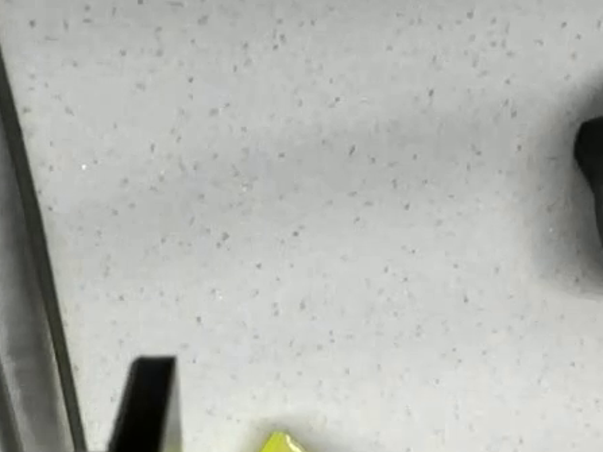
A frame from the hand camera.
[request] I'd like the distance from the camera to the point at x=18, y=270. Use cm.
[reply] 39.5 cm
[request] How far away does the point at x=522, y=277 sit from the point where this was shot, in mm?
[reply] 471 mm
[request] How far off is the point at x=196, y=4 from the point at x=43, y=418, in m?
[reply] 0.193 m
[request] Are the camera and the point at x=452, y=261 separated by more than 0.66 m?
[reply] nope
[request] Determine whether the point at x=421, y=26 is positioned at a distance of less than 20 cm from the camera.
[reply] nope
